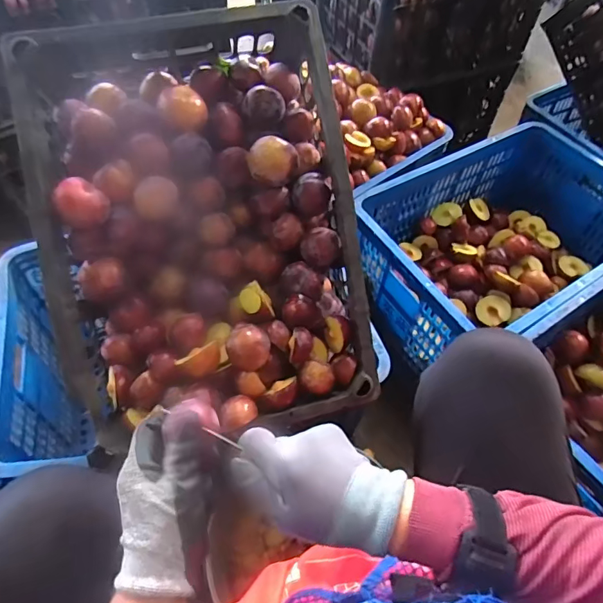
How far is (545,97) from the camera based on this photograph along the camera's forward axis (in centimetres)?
108.9

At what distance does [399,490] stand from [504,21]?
115.5cm

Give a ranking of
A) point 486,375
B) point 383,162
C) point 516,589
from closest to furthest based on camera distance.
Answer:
point 516,589
point 486,375
point 383,162

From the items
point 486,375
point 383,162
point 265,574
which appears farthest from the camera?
point 383,162

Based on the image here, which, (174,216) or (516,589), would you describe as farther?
(174,216)

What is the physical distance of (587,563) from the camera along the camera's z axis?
0.29m

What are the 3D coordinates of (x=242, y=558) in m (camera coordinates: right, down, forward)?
(-0.083, 0.360, 0.647)

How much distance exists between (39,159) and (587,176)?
1029 millimetres

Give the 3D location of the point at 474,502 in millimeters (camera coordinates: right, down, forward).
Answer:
(129, 149, 340)

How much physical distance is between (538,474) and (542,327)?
0.990 feet

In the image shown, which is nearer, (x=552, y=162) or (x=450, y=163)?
(x=450, y=163)

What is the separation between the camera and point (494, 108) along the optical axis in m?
1.32

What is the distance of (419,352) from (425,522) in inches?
21.98

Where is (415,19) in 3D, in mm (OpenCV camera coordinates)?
(246, -608, 958)

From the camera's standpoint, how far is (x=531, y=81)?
5.360 feet

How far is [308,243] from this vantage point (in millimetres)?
581

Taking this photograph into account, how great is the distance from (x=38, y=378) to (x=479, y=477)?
0.67 meters

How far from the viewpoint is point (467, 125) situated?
1321 millimetres

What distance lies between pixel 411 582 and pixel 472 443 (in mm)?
179

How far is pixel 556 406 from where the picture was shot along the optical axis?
1.553 feet

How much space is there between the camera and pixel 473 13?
0.98m

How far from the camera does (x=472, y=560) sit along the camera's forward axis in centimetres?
30.8

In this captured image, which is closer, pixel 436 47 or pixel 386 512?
pixel 386 512
